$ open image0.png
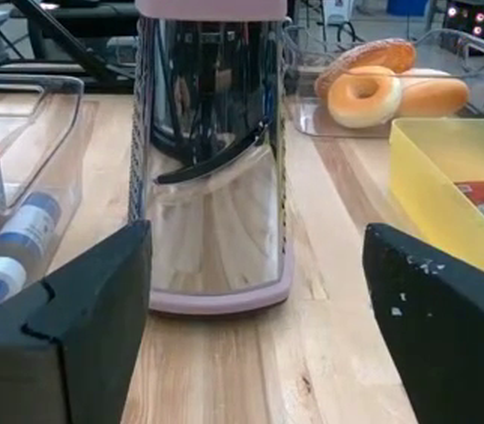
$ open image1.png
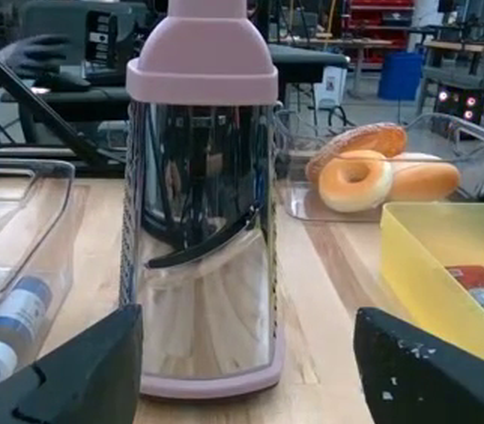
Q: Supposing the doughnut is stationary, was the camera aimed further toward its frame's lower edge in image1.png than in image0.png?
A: no
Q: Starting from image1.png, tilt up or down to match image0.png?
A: down
